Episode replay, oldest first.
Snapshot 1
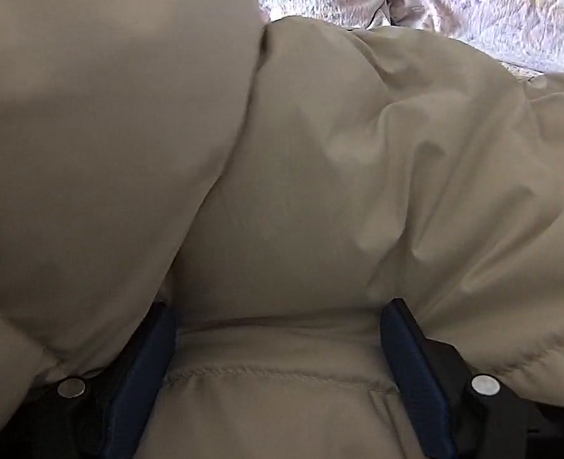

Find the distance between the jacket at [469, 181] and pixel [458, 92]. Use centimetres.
around 3 centimetres

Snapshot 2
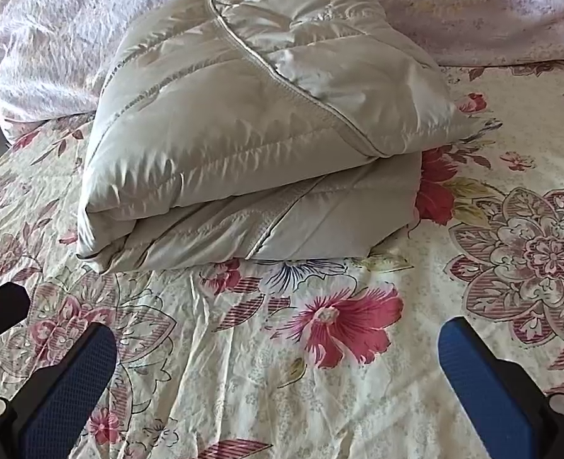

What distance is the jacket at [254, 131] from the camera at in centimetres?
around 23 centimetres

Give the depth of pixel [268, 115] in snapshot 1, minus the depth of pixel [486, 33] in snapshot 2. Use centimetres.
-26 centimetres

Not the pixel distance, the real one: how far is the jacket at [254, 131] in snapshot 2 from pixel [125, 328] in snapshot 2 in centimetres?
around 18 centimetres

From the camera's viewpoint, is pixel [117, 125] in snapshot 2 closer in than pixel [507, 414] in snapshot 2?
no

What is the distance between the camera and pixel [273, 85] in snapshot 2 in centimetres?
around 24 centimetres

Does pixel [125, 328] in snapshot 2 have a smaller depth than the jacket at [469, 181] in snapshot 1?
no

